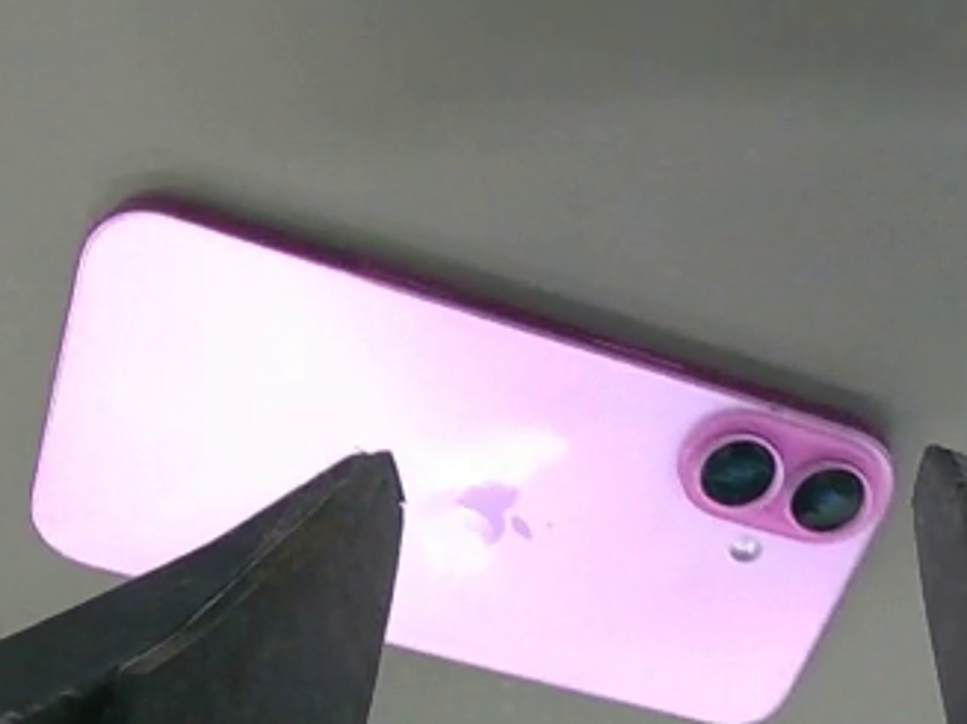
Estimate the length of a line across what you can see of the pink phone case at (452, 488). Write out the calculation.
Actual size ≈ 14.6 cm
Opposite edges: (57, 367), (834, 605)
Size in pixels = √((834 − 57)² + (605 − 367)²) = 813 px
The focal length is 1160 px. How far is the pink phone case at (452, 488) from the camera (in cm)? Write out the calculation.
Depth = focal length × actual size ÷ size in pixels = 1160 × 14.6 ÷ 813 = 20.8 cm
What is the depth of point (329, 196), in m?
0.192
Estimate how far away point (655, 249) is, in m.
0.200
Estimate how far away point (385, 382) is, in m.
0.198
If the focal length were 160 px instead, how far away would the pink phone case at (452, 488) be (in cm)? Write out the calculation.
Depth = focal length × actual size ÷ size in pixels = 160 × 14.6 ÷ 813 = 2.9 cm
